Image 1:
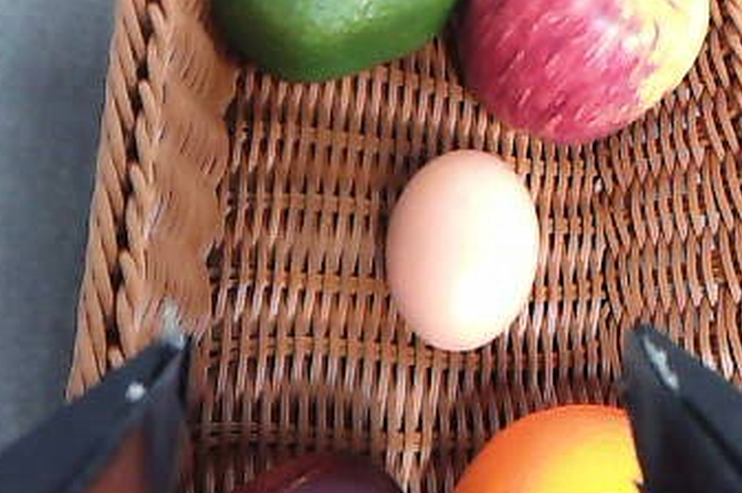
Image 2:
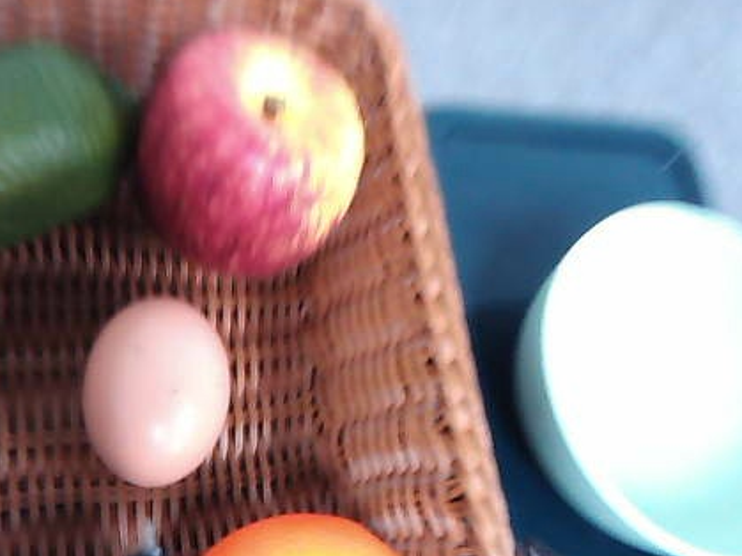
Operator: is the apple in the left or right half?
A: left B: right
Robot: A
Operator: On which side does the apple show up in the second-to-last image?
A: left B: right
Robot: B
